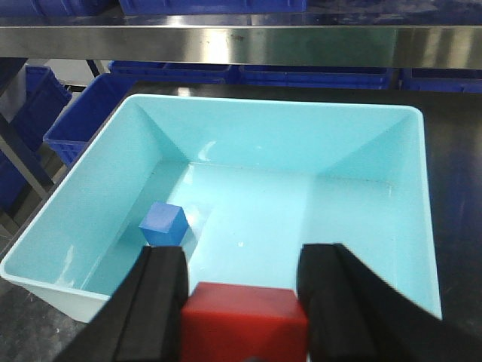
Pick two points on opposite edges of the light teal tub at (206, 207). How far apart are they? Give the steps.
Actual size ≈ 32.5 cm
Edges: (40, 210), (429, 203)
Apparent size = √((429 − 40)² + (210 − 203)²) = 389 px
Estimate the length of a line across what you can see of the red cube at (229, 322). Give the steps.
Actual size ≈ 3.1 cm
Edges: (181, 322), (306, 322)
Apparent size = 306 − 181 = 125 px
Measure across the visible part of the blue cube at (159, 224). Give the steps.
Actual size ≈ 5.3 cm
Edges: (139, 224), (188, 224)
Apparent size = 188 − 139 = 49 px
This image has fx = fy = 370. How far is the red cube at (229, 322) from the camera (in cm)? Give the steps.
Depth = focal length × actual size / apparent size = 370 × 3.1 / 125 = 9.2 cm
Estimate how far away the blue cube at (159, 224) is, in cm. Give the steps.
Depth = focal length × actual size / apparent size = 370 × 5.3 / 49 = 40.0 cm
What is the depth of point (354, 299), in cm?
8.2
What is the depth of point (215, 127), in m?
0.437
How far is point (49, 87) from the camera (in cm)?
145.9
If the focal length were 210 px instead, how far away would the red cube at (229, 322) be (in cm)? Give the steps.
Depth = focal length × actual size / apparent size = 210 × 3.1 / 125 = 5.2 cm
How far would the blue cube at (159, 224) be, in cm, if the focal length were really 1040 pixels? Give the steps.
Depth = focal length × actual size / apparent size = 1040 × 5.3 / 49 = 112.5 cm
